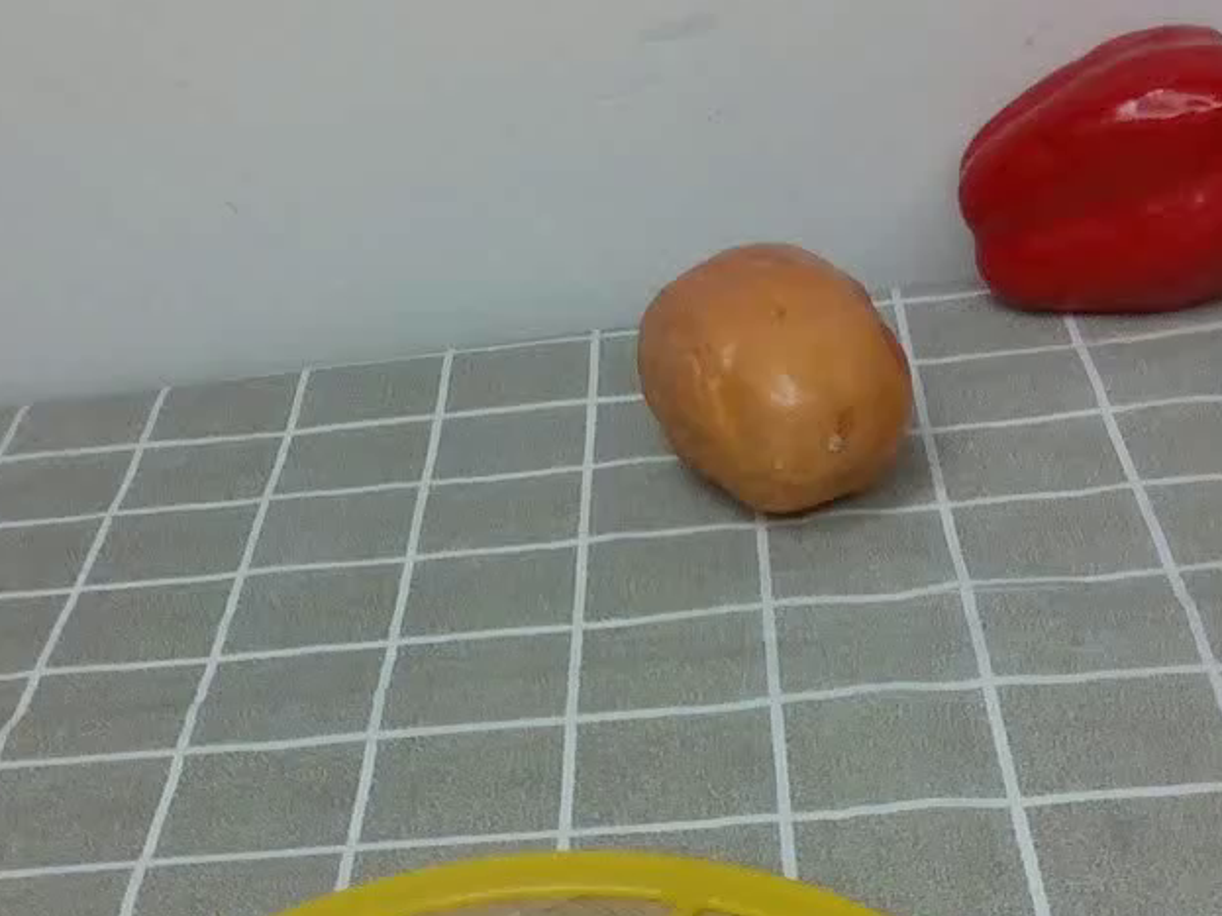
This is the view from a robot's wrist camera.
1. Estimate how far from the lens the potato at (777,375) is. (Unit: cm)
Looks like 42.3 cm.
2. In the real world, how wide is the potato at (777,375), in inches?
2.4 in
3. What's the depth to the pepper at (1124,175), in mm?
Close to 475 mm.
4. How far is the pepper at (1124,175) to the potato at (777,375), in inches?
Close to 5.1 in.
